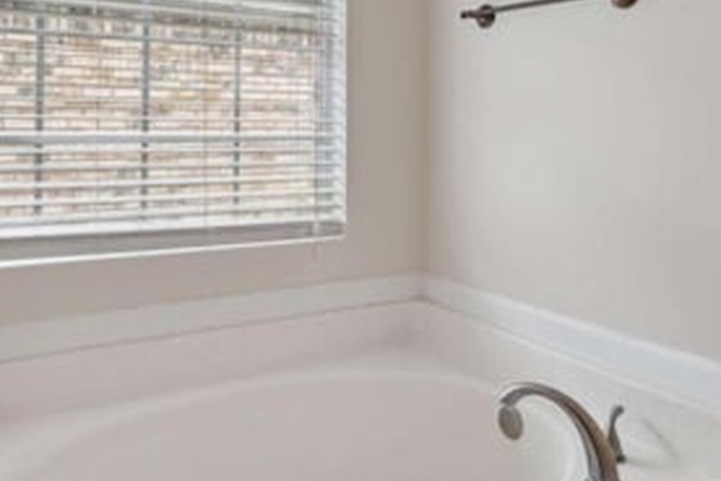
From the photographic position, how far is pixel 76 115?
180cm

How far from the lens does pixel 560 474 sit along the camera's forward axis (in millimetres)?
1802

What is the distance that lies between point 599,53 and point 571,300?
645 millimetres

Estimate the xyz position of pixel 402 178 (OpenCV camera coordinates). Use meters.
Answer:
(0.13, -0.22, 2.39)

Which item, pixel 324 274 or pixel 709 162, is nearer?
pixel 709 162

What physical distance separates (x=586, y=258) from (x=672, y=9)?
0.65m

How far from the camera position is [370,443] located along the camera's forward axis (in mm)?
2176

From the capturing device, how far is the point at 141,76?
6.15 feet

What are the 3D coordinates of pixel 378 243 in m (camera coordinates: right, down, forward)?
(0.05, -0.01, 2.37)

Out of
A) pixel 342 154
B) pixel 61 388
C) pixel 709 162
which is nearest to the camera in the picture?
pixel 709 162

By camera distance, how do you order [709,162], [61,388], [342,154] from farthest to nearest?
[342,154] > [61,388] > [709,162]

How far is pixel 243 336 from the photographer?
6.95ft

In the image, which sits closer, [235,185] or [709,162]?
[709,162]

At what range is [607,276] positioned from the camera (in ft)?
6.06

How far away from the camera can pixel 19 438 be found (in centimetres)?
171

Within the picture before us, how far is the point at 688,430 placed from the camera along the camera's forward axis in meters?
1.65

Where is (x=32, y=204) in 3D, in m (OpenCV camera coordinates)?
(-0.83, -0.10, 1.78)

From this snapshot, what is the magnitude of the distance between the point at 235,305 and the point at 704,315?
1.20 metres

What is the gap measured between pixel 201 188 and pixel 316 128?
0.42m

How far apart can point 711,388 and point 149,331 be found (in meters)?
1.35

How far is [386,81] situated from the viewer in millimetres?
2301

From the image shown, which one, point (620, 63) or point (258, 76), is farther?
point (258, 76)

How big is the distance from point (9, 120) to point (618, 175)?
59.2 inches
